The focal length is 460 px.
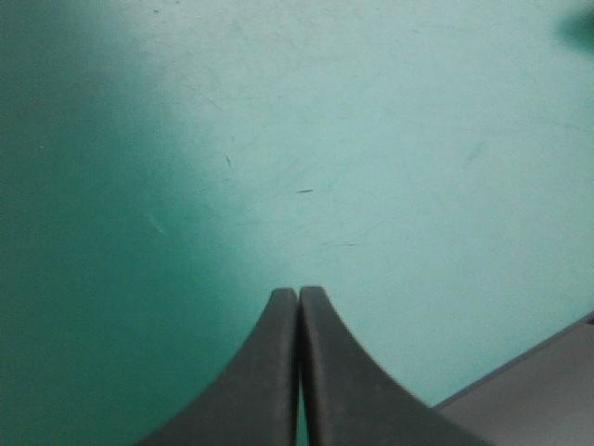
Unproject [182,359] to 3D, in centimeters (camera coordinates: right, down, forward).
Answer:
(-5.6, 8.0, 23.2)

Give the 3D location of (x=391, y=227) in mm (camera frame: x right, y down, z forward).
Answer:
(54, 15, 253)

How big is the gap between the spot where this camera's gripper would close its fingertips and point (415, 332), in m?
0.130

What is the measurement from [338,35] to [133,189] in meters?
0.166

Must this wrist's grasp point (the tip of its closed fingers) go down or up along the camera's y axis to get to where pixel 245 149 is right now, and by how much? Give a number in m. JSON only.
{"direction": "up", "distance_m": 0.063}

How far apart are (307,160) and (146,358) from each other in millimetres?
138

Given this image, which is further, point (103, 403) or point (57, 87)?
point (57, 87)

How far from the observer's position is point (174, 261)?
0.831 feet

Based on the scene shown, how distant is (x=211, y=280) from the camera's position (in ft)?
0.812

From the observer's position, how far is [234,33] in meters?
0.316

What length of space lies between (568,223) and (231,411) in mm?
239

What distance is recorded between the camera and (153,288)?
9.76 inches

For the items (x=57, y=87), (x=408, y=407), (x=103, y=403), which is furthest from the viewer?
(x=57, y=87)

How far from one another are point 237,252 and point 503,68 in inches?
7.85

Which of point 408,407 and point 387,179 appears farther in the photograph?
point 387,179

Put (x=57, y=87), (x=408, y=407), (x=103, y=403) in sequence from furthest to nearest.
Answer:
(x=57, y=87), (x=103, y=403), (x=408, y=407)

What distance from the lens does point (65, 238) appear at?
0.864 ft

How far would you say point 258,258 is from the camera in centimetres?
25.1

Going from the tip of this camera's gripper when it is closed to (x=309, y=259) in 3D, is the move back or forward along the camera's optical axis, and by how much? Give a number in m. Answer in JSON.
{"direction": "forward", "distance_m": 0.128}

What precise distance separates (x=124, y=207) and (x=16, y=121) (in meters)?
0.102

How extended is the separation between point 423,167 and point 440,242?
0.045 metres

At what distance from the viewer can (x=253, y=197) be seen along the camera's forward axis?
0.872 ft

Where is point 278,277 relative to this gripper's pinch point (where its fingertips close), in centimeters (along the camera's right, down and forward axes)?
(-0.9, 1.0, 12.6)

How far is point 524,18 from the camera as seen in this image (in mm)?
303

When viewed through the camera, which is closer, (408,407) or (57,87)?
(408,407)

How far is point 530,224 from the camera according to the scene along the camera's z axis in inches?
9.77

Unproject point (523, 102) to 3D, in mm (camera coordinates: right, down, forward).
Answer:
(138, -59, 278)
